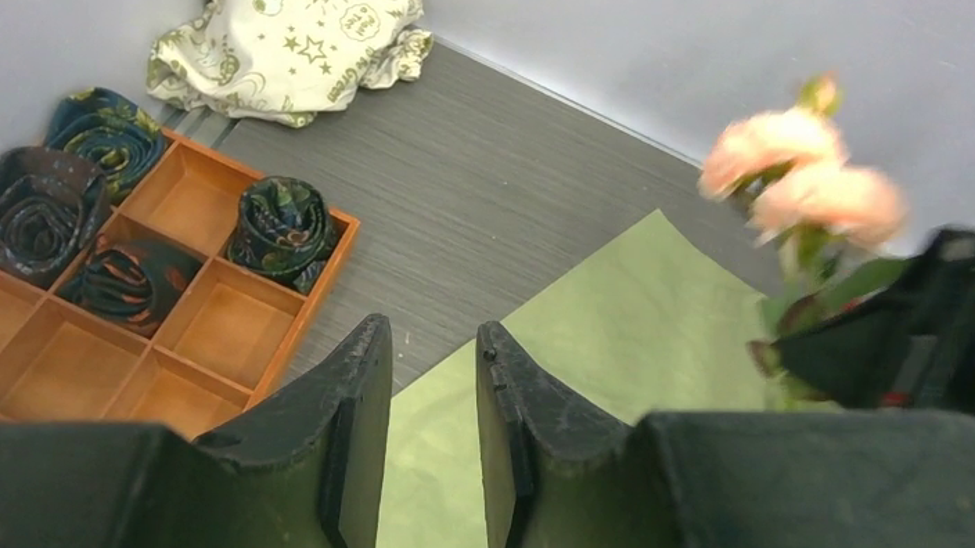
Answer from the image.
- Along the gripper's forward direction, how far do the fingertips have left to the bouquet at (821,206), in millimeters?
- That'd be 150 mm.
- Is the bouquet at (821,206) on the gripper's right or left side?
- It's right for the bouquet at (821,206).
